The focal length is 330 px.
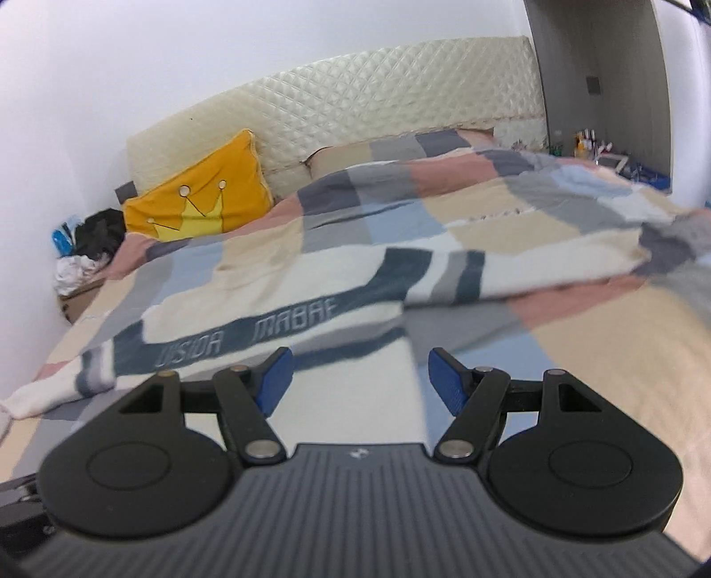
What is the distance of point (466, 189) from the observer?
836mm

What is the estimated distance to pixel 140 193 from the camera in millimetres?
1152

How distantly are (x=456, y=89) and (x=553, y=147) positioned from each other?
50.8cm

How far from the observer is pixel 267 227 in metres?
0.906

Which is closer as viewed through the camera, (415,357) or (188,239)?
(415,357)

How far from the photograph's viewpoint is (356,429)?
281mm

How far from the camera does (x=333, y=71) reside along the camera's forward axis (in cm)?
103.7

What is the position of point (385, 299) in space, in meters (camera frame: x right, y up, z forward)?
(0.031, -0.036, 0.463)

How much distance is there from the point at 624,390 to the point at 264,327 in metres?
0.484

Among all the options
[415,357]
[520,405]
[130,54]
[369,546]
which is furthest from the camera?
[130,54]

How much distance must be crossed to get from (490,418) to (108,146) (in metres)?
1.776

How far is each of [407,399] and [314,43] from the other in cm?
128.9

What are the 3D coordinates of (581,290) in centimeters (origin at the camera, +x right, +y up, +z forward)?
(32.5, -2.4, 41.2)

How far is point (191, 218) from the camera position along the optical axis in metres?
1.031

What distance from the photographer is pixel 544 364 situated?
0.317 m

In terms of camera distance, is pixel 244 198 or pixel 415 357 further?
pixel 244 198

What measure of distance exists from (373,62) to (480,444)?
125.9cm

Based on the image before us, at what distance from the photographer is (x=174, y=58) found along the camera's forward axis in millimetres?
1013

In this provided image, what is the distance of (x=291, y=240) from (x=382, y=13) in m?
0.999

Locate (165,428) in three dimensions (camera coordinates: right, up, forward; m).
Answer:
(-0.042, -0.033, 0.055)

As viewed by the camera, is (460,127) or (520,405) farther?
(460,127)

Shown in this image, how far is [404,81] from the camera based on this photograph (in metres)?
1.051

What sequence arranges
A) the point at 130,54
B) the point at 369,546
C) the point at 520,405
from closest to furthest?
the point at 369,546 < the point at 520,405 < the point at 130,54
